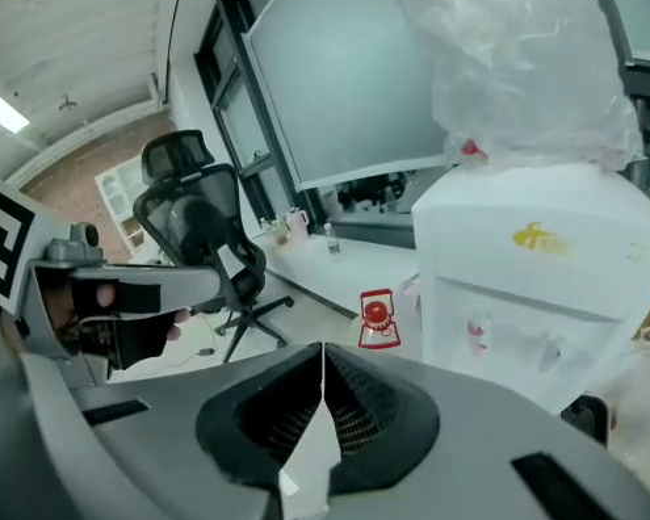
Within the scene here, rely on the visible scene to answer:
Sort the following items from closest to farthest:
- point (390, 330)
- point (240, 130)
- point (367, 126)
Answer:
point (390, 330) → point (367, 126) → point (240, 130)

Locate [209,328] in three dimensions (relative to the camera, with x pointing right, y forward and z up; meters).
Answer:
(-0.982, 1.511, -0.596)

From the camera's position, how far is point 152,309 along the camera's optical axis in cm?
10.7

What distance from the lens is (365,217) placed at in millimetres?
1270

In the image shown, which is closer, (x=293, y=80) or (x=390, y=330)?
(x=390, y=330)

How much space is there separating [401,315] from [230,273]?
0.783 metres

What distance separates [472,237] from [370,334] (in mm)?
401

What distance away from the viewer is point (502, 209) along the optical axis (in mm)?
141

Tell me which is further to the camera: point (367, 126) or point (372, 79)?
point (367, 126)

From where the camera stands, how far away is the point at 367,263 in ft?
3.209

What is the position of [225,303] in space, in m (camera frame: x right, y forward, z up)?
(-0.493, 0.912, -0.221)

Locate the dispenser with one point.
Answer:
(536, 273)

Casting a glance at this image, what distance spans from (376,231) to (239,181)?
5.536 ft

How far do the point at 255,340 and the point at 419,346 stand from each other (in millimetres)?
1100

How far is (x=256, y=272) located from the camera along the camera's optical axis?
1.043m

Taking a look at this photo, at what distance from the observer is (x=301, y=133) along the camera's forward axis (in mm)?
1124

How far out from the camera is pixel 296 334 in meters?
1.233

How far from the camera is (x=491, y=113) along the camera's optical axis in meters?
0.136
